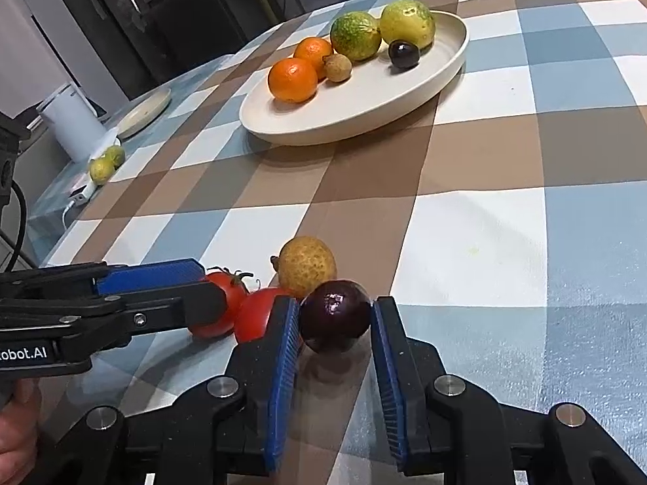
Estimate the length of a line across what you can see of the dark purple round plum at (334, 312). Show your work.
Real size ≈ 2.3 cm
Edge pixels: (332, 280), (337, 351)
Size in the image = √((337 - 332)² + (351 - 280)²) = 71 px
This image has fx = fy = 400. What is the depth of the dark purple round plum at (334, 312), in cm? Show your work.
Depth = focal length · real size / size in the image = 400 · 2.3 / 71 = 13.0 cm
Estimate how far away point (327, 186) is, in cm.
23.6
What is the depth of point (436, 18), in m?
0.307
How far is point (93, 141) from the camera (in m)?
1.011
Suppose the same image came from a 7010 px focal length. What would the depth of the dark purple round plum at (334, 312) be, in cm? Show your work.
Depth = focal length · real size / size in the image = 7010 · 2.3 / 71 = 227.1 cm
